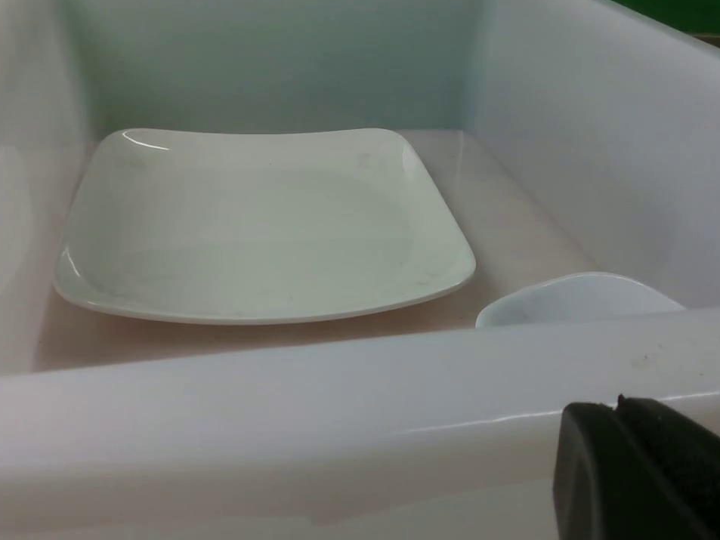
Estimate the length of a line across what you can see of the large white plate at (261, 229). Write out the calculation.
True size ~ 26.0 cm
Opposite edges: (66, 226), (457, 226)
Apparent size = 457 - 66 = 391 px
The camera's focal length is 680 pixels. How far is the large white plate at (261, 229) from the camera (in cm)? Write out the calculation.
Distance = focal length * true size / apparent size = 680 * 26.0 / 391 = 45.2 cm
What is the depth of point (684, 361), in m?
0.150
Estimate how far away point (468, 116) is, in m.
0.608
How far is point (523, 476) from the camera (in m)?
0.140
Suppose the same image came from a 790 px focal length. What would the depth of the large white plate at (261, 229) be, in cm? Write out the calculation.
Distance = focal length * true size / apparent size = 790 * 26.0 / 391 = 52.5 cm
